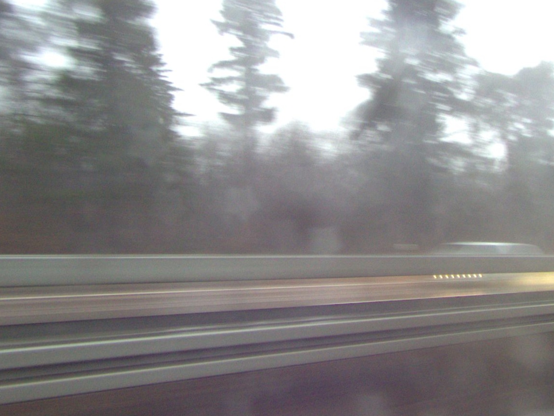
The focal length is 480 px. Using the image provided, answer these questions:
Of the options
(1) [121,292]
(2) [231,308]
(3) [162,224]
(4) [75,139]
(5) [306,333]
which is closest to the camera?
(1) [121,292]

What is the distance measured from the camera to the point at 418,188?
138ft

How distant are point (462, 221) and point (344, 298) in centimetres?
3799

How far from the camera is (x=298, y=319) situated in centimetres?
388

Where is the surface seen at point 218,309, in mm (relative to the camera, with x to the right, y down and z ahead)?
(-533, 889, 4345)

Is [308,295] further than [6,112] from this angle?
No

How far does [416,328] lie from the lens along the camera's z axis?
4.27m

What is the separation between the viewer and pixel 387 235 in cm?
3869

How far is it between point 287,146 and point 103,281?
94.9 feet

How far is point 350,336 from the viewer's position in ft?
12.9

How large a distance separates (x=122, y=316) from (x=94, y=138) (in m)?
24.8

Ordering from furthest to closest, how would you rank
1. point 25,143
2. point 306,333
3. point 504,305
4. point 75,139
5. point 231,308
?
point 75,139, point 25,143, point 504,305, point 231,308, point 306,333

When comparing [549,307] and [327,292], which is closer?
[327,292]

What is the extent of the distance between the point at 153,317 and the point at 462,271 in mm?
3069

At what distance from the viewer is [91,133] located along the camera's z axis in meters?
27.7

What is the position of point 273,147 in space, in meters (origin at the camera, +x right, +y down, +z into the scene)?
(-0.18, -3.58, 29.87)

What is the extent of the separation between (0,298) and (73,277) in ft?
1.33

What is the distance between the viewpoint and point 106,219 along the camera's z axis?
97.2 feet

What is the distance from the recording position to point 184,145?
104 feet

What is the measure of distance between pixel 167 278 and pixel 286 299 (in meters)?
1.30

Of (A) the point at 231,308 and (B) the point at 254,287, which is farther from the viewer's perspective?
(A) the point at 231,308

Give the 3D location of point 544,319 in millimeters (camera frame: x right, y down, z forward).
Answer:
(3034, 1207, 5139)

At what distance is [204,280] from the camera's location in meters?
3.56
